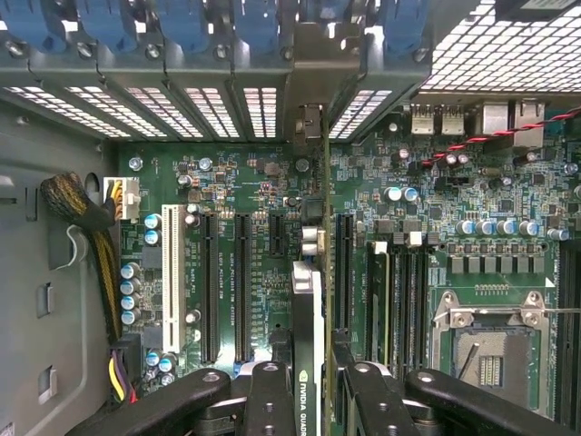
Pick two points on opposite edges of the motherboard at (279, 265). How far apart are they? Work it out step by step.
Actual size: about 27.7 cm
Endpoints: (122, 262), (559, 271)
Size in pixels = sqrt((559 - 122)^2 + (271 - 262)^2) = 437 px
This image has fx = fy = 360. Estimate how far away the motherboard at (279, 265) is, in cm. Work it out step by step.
Depth = focal length * actual size / size in pixels = 360 * 27.7 / 437 = 22.8 cm
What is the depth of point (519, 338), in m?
0.23
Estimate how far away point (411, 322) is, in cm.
22.4
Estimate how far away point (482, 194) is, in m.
0.23
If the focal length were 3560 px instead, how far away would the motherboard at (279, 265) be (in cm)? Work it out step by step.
Depth = focal length * actual size / size in pixels = 3560 * 27.7 / 437 = 225.7 cm
